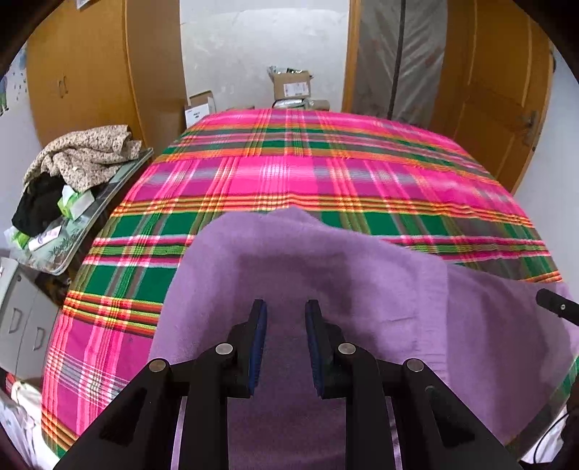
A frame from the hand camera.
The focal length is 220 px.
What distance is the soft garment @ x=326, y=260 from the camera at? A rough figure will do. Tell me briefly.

It's roughly 15 cm from the lens.

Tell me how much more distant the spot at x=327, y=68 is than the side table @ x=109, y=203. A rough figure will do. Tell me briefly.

Just about 46 cm.

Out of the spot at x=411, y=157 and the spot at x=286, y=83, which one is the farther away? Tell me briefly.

The spot at x=286, y=83 is the more distant one.

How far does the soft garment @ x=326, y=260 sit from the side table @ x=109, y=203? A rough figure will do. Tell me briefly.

Roughly 68 cm in a straight line.

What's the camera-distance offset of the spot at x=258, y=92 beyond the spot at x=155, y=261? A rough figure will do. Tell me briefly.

The spot at x=258, y=92 is farther by 89 cm.

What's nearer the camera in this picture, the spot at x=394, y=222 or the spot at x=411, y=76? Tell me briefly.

The spot at x=394, y=222 is the nearer one.

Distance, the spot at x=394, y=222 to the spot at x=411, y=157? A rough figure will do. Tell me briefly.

I'd say 23 cm.

